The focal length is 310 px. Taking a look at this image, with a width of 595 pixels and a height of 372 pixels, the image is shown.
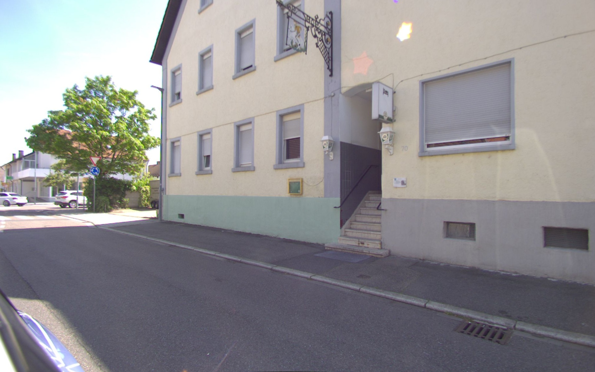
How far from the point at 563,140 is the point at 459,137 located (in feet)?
5.30

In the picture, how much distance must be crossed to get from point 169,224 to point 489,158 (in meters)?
12.3

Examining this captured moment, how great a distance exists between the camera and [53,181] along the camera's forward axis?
121 feet

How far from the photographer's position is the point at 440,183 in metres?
6.37

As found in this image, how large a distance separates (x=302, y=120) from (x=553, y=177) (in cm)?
581

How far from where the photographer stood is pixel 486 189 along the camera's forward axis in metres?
5.80

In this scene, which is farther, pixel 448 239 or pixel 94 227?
pixel 94 227

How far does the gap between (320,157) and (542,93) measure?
4826 millimetres

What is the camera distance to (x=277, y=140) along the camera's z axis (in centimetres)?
972

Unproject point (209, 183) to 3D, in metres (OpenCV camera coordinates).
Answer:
(-3.35, -0.06, 12.46)

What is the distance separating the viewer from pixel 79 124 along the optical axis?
21340mm

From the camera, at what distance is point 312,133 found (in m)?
8.73

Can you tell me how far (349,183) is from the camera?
27.0 ft

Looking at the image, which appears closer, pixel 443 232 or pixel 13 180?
pixel 443 232

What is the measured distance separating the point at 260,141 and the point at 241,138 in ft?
4.33

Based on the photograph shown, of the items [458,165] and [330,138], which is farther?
[330,138]

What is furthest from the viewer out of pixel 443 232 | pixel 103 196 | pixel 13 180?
pixel 13 180

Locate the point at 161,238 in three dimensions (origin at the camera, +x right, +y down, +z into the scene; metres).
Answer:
(-4.32, 1.70, 10.15)

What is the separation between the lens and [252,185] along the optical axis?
10.5 m

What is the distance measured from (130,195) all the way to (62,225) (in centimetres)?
1161

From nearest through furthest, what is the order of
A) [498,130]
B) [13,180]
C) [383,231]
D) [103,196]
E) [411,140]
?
[498,130] → [411,140] → [383,231] → [103,196] → [13,180]

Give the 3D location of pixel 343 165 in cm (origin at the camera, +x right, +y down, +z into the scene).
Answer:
(131, -50, 806)

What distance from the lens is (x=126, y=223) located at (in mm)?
14672
